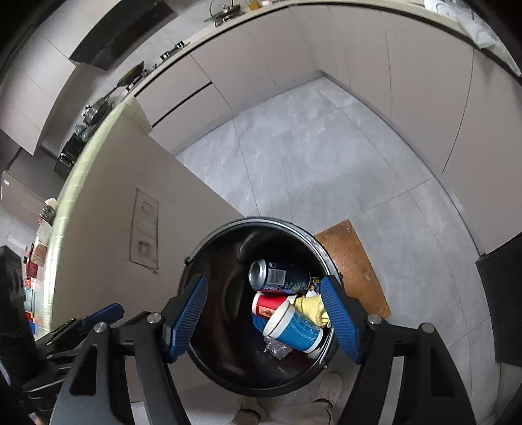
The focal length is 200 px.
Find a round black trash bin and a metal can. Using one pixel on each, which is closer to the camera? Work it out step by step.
Round black trash bin: at (209, 248), depth ≈ 30.1 cm
Metal can: at (277, 276), depth ≈ 34.4 cm
Compare the depths: 30.1 < 34.4
Closer: round black trash bin
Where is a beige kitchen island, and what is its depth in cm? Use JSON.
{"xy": [130, 183], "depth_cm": 39.0}
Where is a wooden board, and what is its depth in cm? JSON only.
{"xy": [354, 265], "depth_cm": 41.5}
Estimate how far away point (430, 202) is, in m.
0.713
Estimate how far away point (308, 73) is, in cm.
132.8
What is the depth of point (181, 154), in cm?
174.9
